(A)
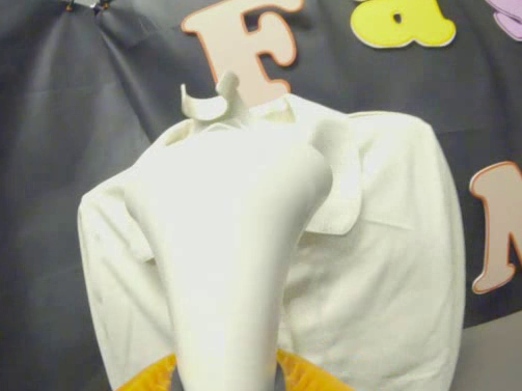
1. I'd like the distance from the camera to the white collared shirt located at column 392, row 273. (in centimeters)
26.4
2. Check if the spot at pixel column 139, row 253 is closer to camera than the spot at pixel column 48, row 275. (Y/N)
Y.
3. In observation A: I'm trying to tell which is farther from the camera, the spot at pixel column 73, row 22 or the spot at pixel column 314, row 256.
spot at pixel column 73, row 22
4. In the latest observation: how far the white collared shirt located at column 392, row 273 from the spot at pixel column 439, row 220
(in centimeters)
7.0
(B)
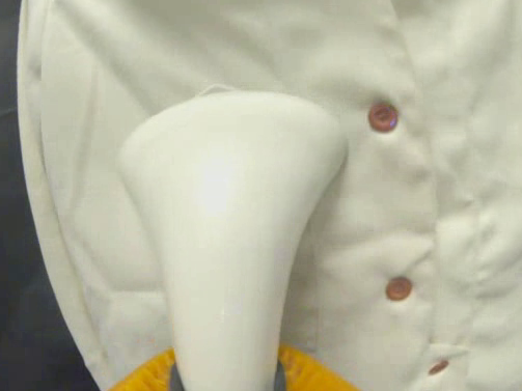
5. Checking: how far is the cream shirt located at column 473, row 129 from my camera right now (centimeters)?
14.3
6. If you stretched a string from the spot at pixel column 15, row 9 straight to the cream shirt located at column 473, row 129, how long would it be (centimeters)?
50.1
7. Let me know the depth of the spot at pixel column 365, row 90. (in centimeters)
14.3
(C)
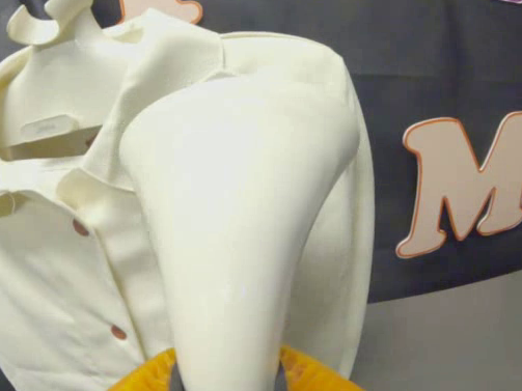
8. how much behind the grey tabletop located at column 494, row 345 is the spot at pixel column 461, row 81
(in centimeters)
15.6
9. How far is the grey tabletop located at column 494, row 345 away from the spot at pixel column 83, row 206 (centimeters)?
55.1
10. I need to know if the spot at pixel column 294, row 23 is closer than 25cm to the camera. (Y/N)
N.
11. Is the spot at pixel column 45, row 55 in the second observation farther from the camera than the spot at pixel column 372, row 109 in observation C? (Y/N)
N.
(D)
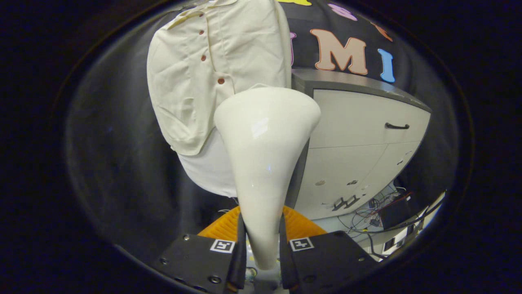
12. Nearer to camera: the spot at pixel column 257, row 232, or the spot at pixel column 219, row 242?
spot at pixel column 219, row 242
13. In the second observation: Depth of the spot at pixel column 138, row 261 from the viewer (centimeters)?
16.9
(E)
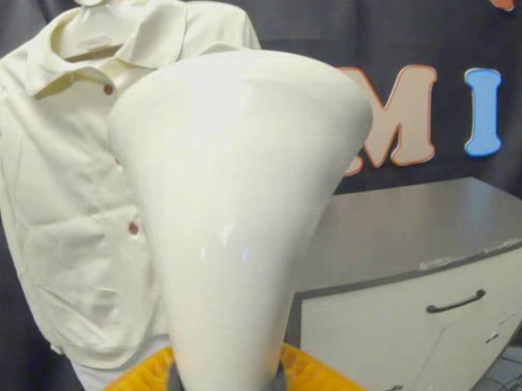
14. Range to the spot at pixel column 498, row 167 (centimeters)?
76.6
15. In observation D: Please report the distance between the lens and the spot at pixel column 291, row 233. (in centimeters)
7.8
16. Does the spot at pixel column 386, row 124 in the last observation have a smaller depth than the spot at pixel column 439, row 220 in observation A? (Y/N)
N.
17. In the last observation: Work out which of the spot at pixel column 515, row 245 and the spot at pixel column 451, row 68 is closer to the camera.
spot at pixel column 515, row 245
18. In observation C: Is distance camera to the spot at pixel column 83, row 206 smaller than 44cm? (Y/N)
Y.
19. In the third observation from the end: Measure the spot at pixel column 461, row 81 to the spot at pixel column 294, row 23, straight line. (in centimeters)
33.3
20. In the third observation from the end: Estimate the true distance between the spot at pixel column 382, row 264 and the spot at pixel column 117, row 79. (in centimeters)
60.3
